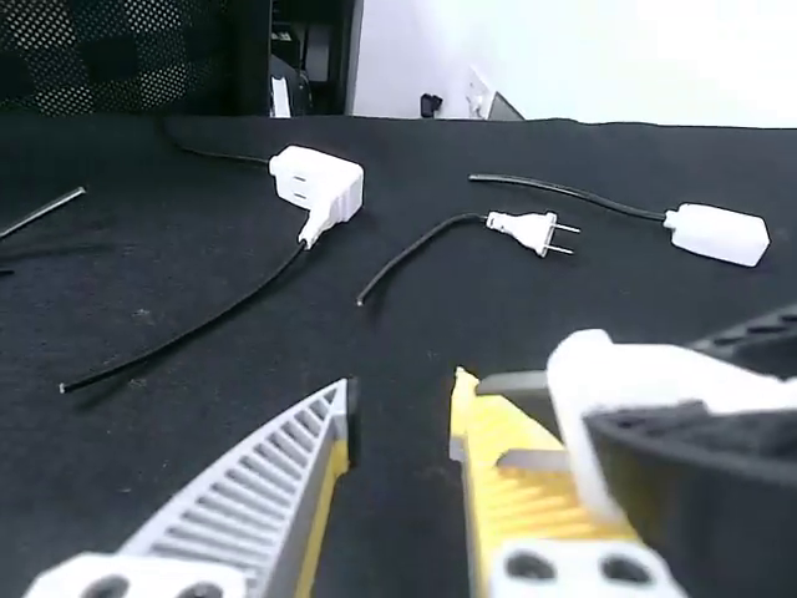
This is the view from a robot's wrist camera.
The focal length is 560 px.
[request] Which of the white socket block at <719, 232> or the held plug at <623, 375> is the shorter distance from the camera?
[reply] The held plug sits closer.
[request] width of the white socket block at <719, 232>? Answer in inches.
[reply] 1.3 in, roughly.
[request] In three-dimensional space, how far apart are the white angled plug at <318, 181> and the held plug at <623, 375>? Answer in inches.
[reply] Close to 10.0 in.
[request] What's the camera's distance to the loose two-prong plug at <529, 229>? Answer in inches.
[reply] 12.6 in, roughly.
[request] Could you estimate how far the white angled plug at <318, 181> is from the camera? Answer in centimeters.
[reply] It's roughly 30.7 cm from the lens.
